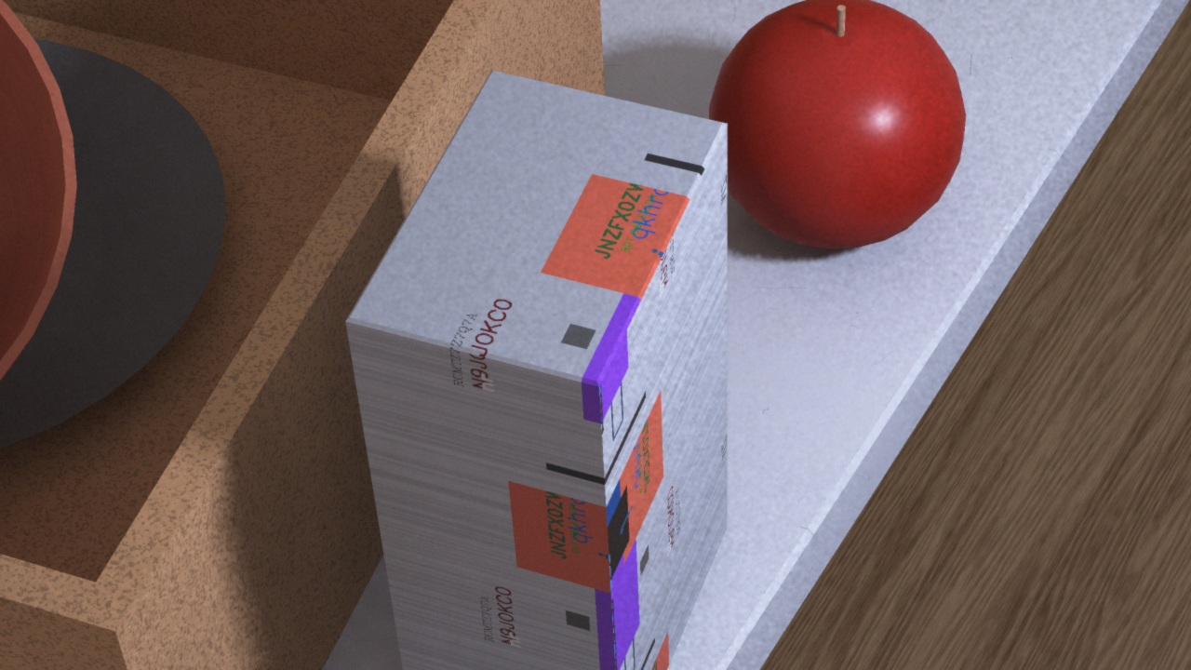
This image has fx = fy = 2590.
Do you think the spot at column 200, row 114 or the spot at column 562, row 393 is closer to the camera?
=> The spot at column 562, row 393 is nearer.
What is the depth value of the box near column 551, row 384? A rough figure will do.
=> Around 571 mm.
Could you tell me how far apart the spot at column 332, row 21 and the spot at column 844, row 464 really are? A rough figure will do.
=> Estimated: 229 mm.
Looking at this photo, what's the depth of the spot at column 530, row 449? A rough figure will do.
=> 592 mm.
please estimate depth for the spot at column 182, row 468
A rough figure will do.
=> It's about 605 mm away.
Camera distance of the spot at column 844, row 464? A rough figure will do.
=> It's roughly 752 mm from the lens.
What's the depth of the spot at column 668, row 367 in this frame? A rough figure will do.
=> Approximately 623 mm.
